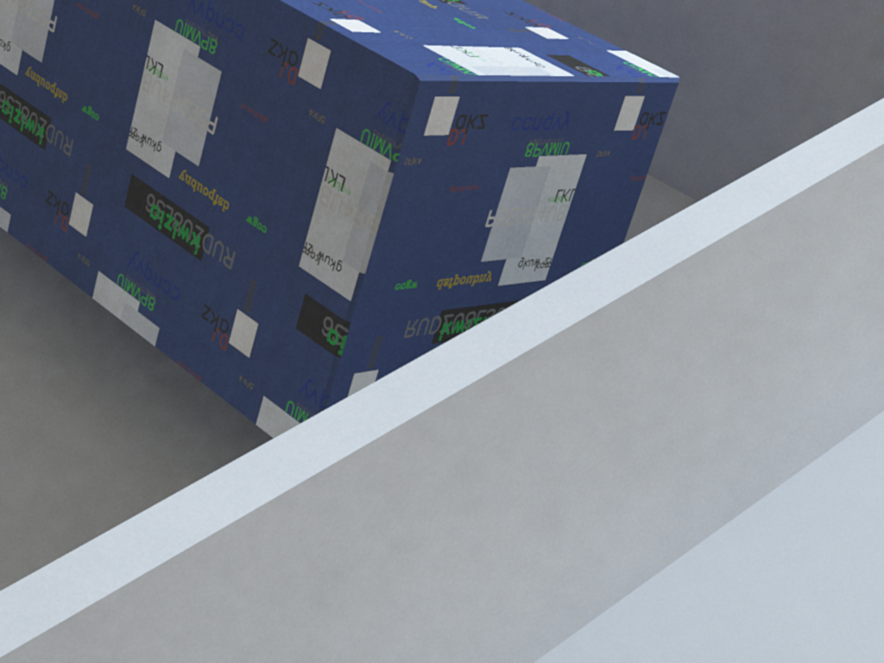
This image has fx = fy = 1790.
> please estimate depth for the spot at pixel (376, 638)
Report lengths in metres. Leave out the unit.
0.283
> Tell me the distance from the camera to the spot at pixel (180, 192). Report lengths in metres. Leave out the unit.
0.338
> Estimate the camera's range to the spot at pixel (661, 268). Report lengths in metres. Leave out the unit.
0.293
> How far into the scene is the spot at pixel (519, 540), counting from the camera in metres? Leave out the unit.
0.300
